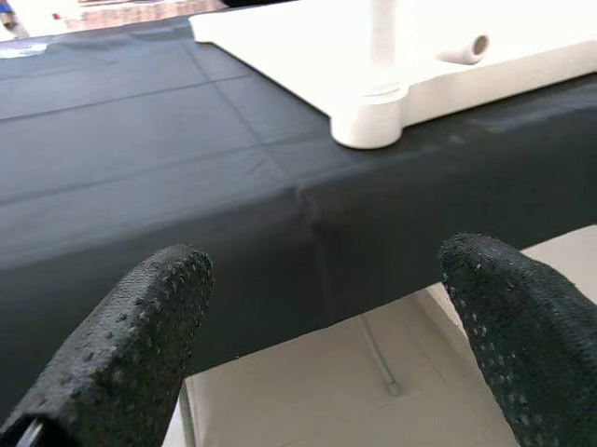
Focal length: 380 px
[INFO] the spot at pixel column 523, row 318 depth estimate (cm): 7.0
[INFO] the spot at pixel column 218, row 171 → the spot at pixel column 73, row 213 length (cm): 9.6
[INFO] the spot at pixel column 132, row 109 depth value (cm): 38.8
[INFO] Distance (the spot at pixel column 29, row 76, the spot at pixel column 178, row 258) (cm): 58.9
[INFO] front-most of the spot at pixel column 73, row 213, the spot at pixel column 29, row 76: spot at pixel column 73, row 213
[INFO] depth to the spot at pixel column 178, row 258 (cm): 8.6
[INFO] the spot at pixel column 218, row 171 depth from viewpoint (cm): 26.8
